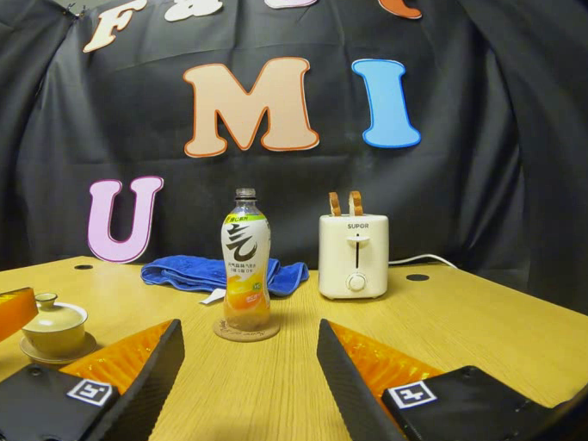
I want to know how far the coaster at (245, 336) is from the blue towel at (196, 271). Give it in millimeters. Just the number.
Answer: 293
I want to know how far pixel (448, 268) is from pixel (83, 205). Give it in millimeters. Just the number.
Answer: 1186
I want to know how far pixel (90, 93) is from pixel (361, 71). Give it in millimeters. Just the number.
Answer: 960
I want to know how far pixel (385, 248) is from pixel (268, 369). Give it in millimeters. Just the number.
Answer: 320
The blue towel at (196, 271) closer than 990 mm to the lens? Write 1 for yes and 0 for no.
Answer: 1
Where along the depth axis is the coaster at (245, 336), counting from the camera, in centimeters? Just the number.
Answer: 36.0
